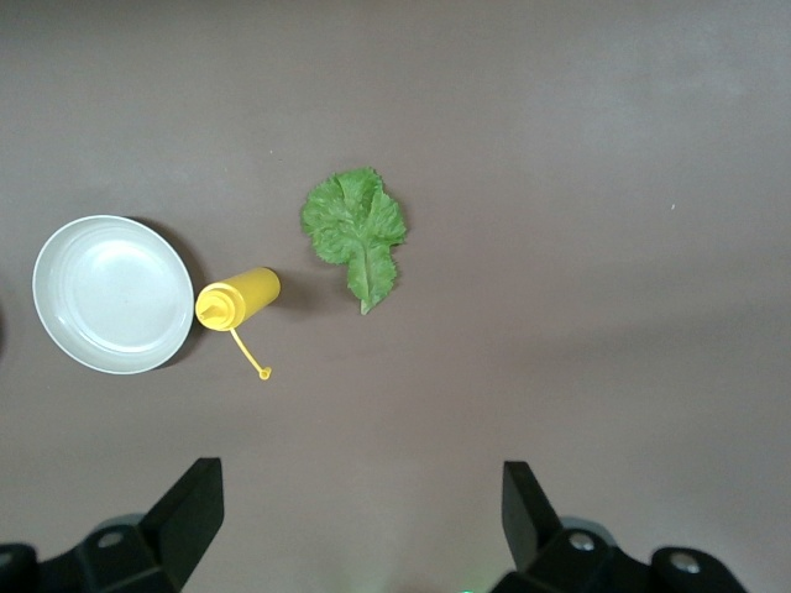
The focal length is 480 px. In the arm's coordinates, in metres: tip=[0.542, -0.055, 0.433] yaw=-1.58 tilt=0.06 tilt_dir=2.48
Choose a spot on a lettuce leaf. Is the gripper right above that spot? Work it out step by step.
Lettuce leaf: pixel (356, 232)
Going straight down, the gripper lands at: (399, 287)
Offset right in the image ≈ -0.051 m
Offset up in the image ≈ 0.069 m
Image right, in the arm's axes = (cos(yaw), sin(yaw)) = (cos(-1.58), sin(-1.58)) = (-0.009, -1.000)
Image up, in the arm's axes = (-sin(yaw), cos(yaw)) = (1.000, -0.009)
Move = offset right × image right + offset up × image up = -0.051 × (-0.009, -1.000) + 0.069 × (1.000, -0.009) = (0.069, 0.050) m
Target = tip + move = (0.542, -0.055) + (0.069, 0.050) = (0.611, -0.005) m
Length of the move = √(0.069² + 0.050²) = 0.085 m
Lined up (within 0.02 m)? 0.085 ≥ 0.02, so no
